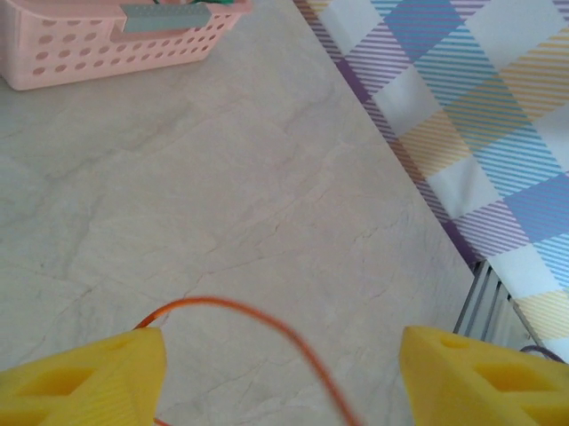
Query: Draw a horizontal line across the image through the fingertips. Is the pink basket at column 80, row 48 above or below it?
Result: above
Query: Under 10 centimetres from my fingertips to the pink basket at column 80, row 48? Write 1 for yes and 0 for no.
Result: 0
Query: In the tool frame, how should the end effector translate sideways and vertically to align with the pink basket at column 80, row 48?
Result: left 13.8 centimetres, up 7.1 centimetres
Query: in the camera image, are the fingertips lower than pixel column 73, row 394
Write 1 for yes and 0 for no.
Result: 0
